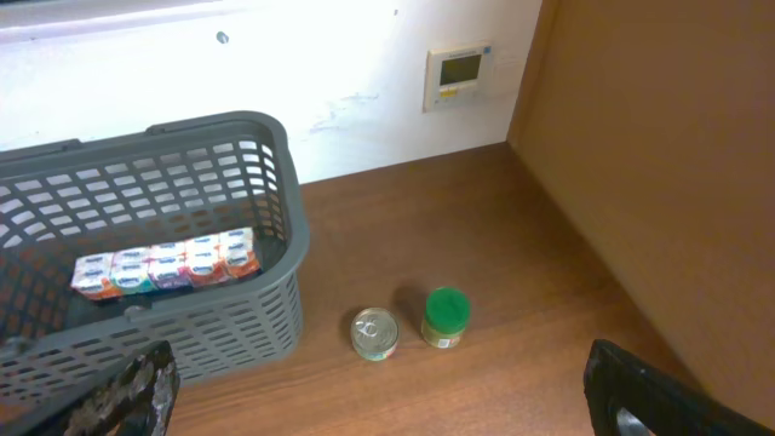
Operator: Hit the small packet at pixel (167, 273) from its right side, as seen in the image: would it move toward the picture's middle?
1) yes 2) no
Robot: 2)
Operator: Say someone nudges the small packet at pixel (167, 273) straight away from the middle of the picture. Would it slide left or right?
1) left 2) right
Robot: 1)
